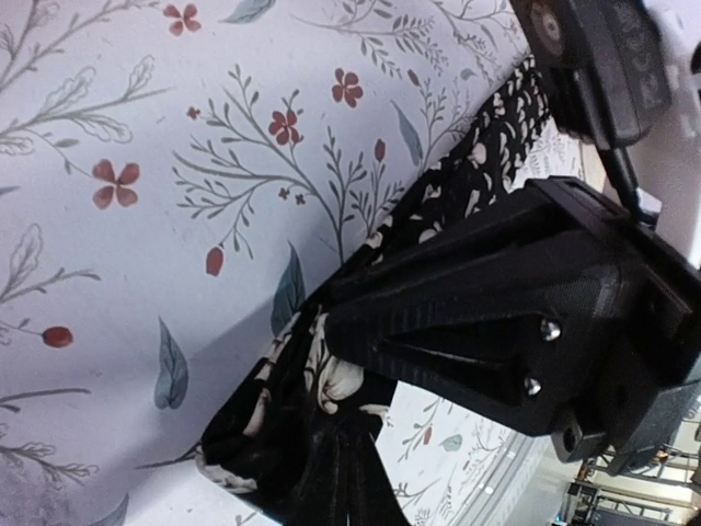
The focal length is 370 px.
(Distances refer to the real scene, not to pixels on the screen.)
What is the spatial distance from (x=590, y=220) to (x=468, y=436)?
178 mm

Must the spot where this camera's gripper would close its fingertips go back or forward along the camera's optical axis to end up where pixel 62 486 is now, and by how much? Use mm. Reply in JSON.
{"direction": "back", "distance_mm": 25}

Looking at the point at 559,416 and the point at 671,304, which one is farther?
the point at 559,416

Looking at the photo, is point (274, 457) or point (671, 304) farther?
point (274, 457)

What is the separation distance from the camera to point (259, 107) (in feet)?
0.365

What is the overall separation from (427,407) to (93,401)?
155 mm

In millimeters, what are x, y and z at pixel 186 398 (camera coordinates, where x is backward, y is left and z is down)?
(-97, 47, 41)

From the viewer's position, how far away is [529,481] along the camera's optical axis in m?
0.341

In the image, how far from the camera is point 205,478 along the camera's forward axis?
10.0 cm

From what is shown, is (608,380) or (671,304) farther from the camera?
(608,380)

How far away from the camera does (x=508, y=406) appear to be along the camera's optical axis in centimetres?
10.5

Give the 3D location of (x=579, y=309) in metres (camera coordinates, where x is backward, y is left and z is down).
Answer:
(-0.082, -0.059, 0.013)

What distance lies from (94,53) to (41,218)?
46 millimetres

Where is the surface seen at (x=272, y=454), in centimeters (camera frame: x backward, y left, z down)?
(-9.4, 2.1, 5.5)

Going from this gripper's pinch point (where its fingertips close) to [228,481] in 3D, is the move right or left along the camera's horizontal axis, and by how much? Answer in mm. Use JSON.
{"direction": "left", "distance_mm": 32}

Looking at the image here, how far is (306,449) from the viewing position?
0.102 metres

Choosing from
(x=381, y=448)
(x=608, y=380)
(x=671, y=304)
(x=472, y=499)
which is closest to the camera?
(x=671, y=304)

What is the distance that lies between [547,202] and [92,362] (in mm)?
139

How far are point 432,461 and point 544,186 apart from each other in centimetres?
16.1

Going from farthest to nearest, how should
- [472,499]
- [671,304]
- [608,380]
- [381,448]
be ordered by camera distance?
[472,499] > [381,448] > [608,380] > [671,304]

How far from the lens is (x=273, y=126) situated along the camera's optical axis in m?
0.115

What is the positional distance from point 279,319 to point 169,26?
0.099 m

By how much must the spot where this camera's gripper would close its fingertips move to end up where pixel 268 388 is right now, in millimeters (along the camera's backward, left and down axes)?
(-14, 24, -12)

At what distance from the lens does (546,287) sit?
8.3cm

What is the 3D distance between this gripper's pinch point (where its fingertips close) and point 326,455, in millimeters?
19

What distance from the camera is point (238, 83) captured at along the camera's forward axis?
105 millimetres

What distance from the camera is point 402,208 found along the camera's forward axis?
0.155 metres
